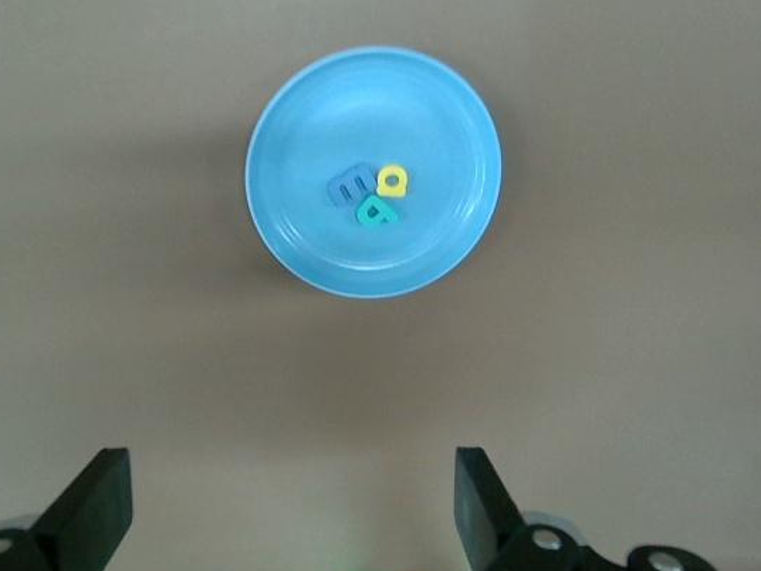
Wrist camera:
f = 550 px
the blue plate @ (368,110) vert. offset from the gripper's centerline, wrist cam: 148 mm up
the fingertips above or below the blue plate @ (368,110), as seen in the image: below
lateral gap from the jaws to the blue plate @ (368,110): 40 mm right
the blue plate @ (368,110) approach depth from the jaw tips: 272 mm
